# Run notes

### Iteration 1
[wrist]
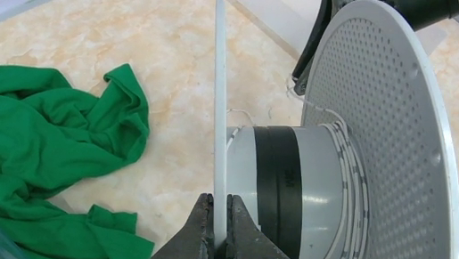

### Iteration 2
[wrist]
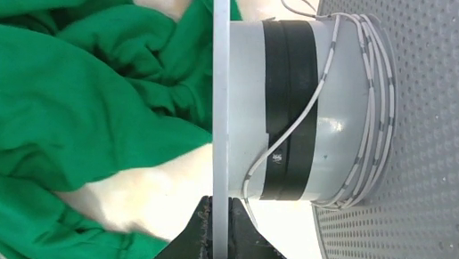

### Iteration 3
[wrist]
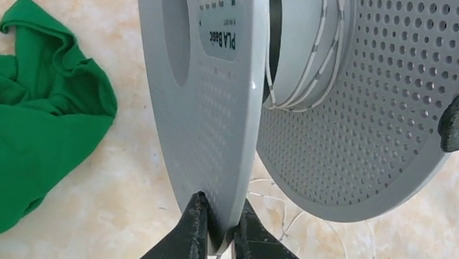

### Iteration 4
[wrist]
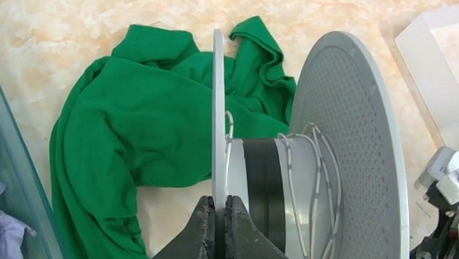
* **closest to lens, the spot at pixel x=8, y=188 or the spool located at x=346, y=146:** the spool located at x=346, y=146
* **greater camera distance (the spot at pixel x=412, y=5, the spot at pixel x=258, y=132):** the spot at pixel x=412, y=5
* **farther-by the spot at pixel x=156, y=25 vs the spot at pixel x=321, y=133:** 0.276 m
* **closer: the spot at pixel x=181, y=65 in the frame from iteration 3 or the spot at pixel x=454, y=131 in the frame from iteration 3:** the spot at pixel x=454, y=131 in the frame from iteration 3
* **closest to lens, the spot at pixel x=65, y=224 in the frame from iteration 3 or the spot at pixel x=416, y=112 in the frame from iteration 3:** the spot at pixel x=416, y=112 in the frame from iteration 3
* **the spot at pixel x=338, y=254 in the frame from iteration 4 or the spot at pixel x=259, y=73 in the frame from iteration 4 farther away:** the spot at pixel x=259, y=73 in the frame from iteration 4
